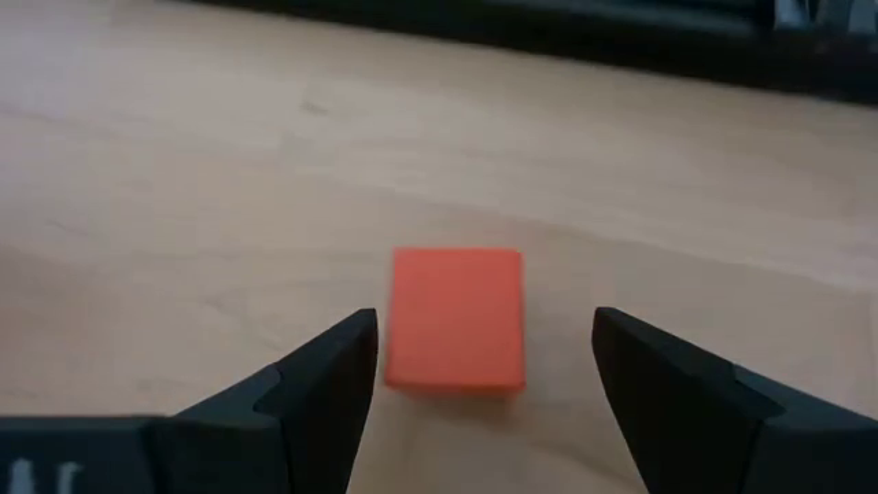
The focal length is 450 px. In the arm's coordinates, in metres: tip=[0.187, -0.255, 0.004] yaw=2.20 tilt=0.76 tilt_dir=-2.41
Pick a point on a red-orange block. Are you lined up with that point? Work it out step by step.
Red-orange block: at (456, 345)
Where the gripper would land if lowered straight down: (484, 325)
Gap right in the image ≈ -0.006 m
Gap up in the image ≈ -0.007 m
Image right, in the arm's axes = (cos(yaw), sin(yaw)) = (cos(2.20), sin(2.20)) = (-0.589, 0.808)
Image up, in the arm's axes = (-sin(yaw), cos(yaw)) = (-0.808, -0.589)
Move = gap right · image right + gap up · image up = -0.006 · (-0.589, 0.808) + (-0.007) · (-0.808, -0.589) = (0.009, -0.001) m
Goal = tip + move = (0.187, -0.255) + (0.009, -0.001) = (0.196, -0.256) m
Length of the move = √(0.009² + (-0.001)²) = 0.009 m
Lined up (within 0.02 m)? 0.009 < 0.02, so yes
